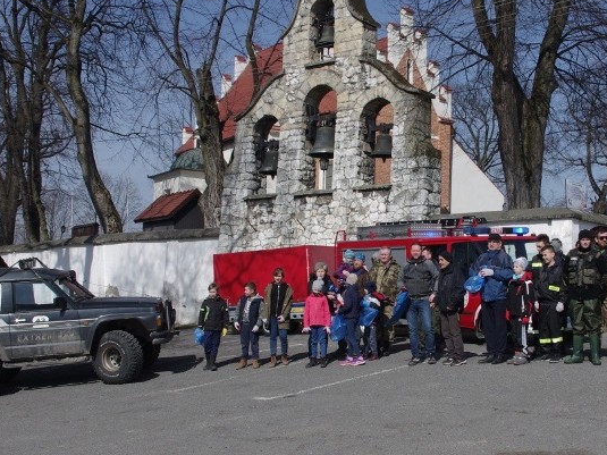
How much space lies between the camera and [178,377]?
14949 millimetres

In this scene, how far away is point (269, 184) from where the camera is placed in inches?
1739

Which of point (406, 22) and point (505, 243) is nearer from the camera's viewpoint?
point (505, 243)

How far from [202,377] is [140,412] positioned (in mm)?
3070

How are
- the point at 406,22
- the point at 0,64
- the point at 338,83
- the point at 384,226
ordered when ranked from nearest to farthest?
the point at 384,226 < the point at 338,83 < the point at 406,22 < the point at 0,64

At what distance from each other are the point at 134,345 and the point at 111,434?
410 cm

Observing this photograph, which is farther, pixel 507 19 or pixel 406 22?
pixel 406 22

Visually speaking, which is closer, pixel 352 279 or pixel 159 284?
pixel 352 279

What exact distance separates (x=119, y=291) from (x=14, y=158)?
1063 centimetres

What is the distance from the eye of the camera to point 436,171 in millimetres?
20699

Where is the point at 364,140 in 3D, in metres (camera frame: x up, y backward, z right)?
(2.05, -21.73, 1.44)

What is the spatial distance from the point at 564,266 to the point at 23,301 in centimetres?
835

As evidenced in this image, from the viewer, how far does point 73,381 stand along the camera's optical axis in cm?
1548

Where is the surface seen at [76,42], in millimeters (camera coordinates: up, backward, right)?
(5383, -27655, -6586)

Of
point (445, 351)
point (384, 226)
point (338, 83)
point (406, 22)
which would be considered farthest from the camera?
point (406, 22)

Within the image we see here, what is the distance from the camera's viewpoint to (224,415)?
10.9 meters

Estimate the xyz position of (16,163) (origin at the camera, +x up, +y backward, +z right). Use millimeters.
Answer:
(2327, -34975, -10526)

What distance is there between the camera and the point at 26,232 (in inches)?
1418

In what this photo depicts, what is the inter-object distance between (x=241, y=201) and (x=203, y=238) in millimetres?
2012

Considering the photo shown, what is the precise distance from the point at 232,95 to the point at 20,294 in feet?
142

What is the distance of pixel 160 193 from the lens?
61.5 m

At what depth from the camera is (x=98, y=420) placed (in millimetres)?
11382

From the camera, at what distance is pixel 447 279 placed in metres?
13.6
